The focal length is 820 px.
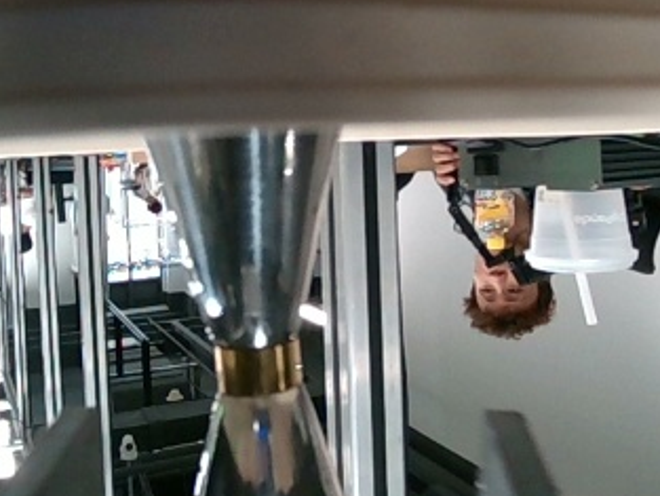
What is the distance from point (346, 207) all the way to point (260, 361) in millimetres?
389

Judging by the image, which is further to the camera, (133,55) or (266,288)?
(266,288)

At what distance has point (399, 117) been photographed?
0.292ft

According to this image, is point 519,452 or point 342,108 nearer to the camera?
point 342,108

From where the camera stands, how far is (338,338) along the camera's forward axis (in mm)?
546

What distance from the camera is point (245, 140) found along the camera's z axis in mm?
120

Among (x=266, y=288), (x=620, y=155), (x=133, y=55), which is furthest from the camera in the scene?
(x=620, y=155)

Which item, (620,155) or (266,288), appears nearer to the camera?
(266,288)

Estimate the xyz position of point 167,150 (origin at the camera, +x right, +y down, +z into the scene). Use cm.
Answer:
(-2.5, -1.5, 12.5)

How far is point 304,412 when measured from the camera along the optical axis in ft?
0.482

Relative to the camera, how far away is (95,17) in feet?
0.261

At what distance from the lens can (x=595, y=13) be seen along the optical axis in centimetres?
9.5

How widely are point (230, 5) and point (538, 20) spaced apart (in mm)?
36

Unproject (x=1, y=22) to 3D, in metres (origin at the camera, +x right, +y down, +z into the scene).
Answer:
(-0.033, -0.023, 0.081)

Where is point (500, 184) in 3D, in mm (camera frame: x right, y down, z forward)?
(115, -43, 549)

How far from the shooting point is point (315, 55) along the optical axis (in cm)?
8.4

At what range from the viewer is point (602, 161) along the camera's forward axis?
479 mm

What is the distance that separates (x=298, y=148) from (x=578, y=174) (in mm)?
400

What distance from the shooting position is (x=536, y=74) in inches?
3.67

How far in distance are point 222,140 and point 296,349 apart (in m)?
0.045

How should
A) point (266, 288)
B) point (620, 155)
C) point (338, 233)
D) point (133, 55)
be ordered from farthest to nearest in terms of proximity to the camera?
1. point (338, 233)
2. point (620, 155)
3. point (266, 288)
4. point (133, 55)
